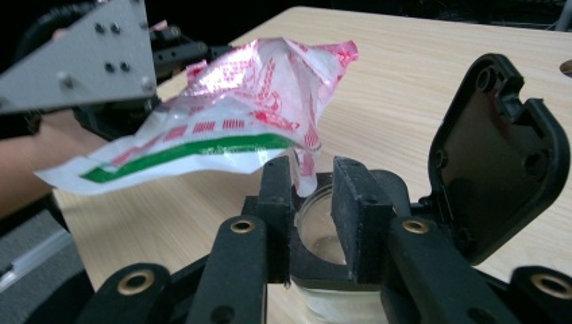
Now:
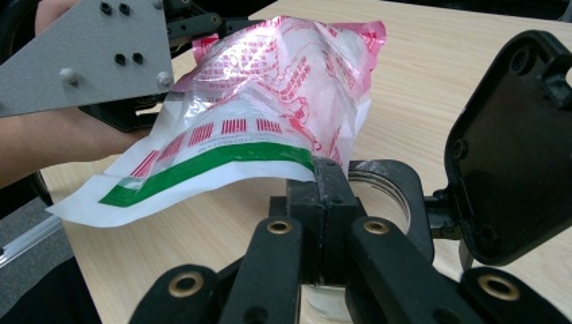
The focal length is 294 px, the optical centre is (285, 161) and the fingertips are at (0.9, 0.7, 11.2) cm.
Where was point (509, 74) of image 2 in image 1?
[477, 91]
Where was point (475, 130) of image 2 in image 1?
[453, 141]
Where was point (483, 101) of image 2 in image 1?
[458, 115]
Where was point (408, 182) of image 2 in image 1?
[396, 190]
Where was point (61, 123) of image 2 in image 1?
[66, 142]
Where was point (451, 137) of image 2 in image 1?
[432, 147]
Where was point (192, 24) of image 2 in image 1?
[181, 51]
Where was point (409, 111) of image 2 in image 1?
[402, 121]
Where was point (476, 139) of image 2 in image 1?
[454, 150]
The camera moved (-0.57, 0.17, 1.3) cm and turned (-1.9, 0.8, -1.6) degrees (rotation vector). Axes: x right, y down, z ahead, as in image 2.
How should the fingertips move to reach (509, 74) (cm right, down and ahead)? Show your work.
Match in image 1: (477, 91)
Lens distortion: small
Without the rotation = (477, 91) rotated by (1.9, -0.8, 1.6) degrees = (475, 87)
Parallax in x = 475 - 509 = -34 px
Pixels from centre = 475 - 285 = 190 px
Depth = (focal length * move right - pixels from centre * move ahead) / parallax = (294 * (-0.57) - 190 * 1.3) / (-34) = (-167.58 - 247) / (-34) = -414.58 / (-34) = 12.2 cm
Right of the camera = (x - centre x) * depth / focal length = (509 - 285) * 12.2 / 294 = 9.3 cm
Down from the camera = (y - centre y) * depth / focal length = (74 - 161) * 12.2 / 294 = -3.6 cm
From the fingertips = (right, down, depth) - fingertips = (9.3, -3.6, 12.2) - (0.9, 0.7, 11.2) = (8.4, -4.3, 1.0) cm
If I closed now, would that point be between the fingertips? no
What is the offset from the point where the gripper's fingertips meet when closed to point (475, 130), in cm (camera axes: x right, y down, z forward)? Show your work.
Match in image 1: (453, 141)
Lens distortion: small
Without the rotation = (453, 141) rotated by (1.9, -0.8, 1.6) degrees = (449, 136)
Parallax in x = 449 - 475 = -26 px
Pixels from centre = 449 - 285 = 164 px
Depth = (focal length * move right - pixels from centre * move ahead) / parallax = (294 * (-0.57) - 164 * 1.3) / (-26) = (-167.58 - 213.2) / (-26) = -380.78 / (-26) = 14.6 cm
Right of the camera = (x - centre x) * depth / focal length = (475 - 285) * 14.6 / 294 = 9.4 cm
Down from the camera = (y - centre y) * depth / focal length = (130 - 161) * 14.6 / 294 = -1.5 cm
From the fingertips = (right, down, depth) - fingertips = (9.4, -1.5, 14.6) - (0.9, 0.7, 11.2) = (8.5, -2.2, 3.4) cm
If I closed now, would that point be between the fingertips? no
